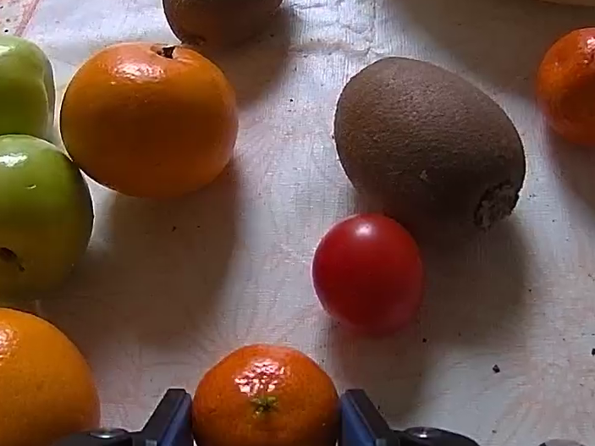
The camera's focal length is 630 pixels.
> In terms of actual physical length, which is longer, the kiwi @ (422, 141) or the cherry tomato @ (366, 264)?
kiwi
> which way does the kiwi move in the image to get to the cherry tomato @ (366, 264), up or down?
down
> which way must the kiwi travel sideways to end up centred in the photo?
left
